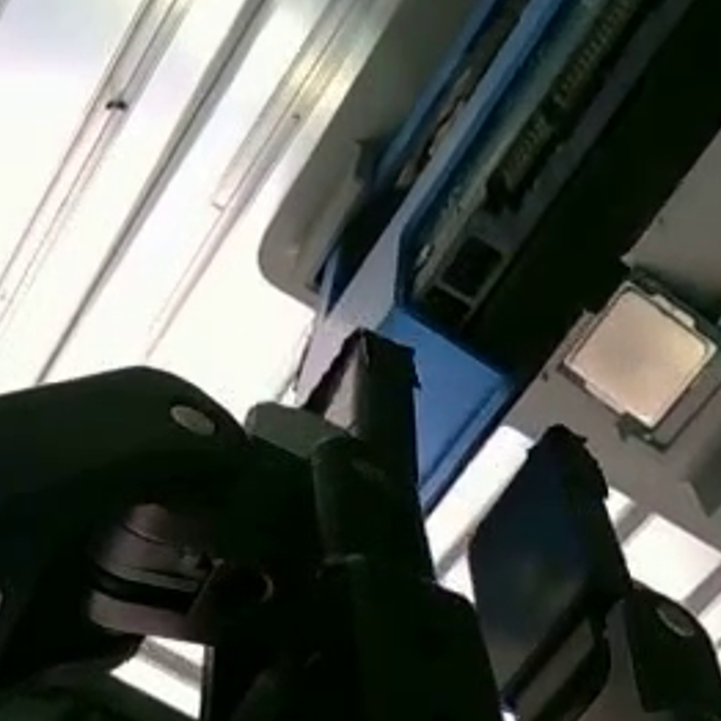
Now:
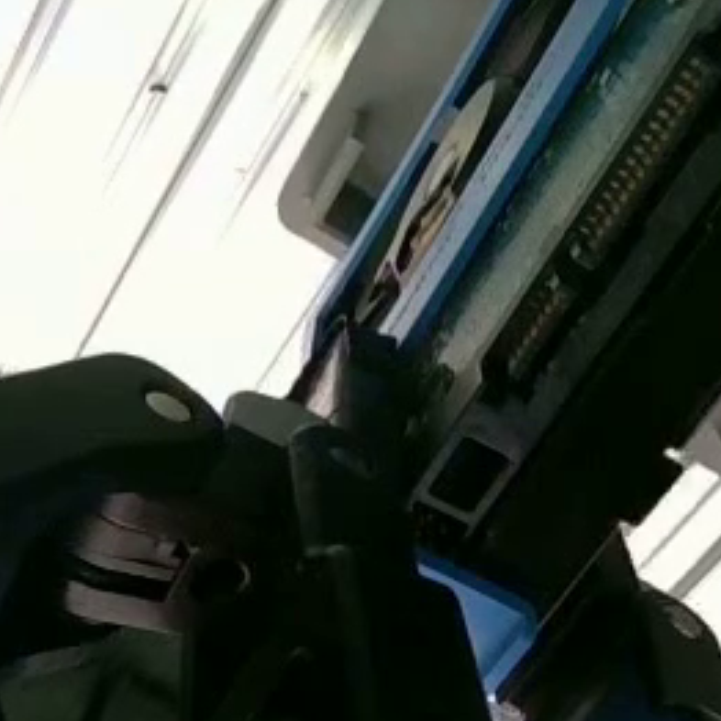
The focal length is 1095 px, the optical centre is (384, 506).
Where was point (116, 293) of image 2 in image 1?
[62, 350]
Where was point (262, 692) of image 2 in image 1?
on the gripper
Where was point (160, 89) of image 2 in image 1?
[119, 106]
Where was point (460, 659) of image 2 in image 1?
on the gripper
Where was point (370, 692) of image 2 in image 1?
on the gripper
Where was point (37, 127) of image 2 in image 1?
out of view
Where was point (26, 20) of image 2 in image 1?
out of view
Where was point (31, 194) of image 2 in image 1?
out of view
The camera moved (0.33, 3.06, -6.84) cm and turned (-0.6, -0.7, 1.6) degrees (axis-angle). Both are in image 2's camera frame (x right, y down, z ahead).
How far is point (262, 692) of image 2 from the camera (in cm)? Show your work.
Match in image 1: it moves with the camera, so can't triangulate
Depth ≈ 9.9 cm
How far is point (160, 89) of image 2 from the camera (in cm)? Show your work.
Match in image 1: (119, 106)
Lens distortion: small
Corrected for the turn = (119, 106) rotated by (0.6, 0.7, -1.6) degrees = (121, 102)
Parallax in x = 121 - 160 = -39 px
Pixels from centre = 121 - 384 = -263 px
Depth = (focal length * move right - pixels from centre * move ahead) / parallax = (1095 * 0.33 - (-263) * (-6.84)) / (-39) = (361.35 - 1798.92) / (-39) = -1437.57 / (-39) = 36.9 cm
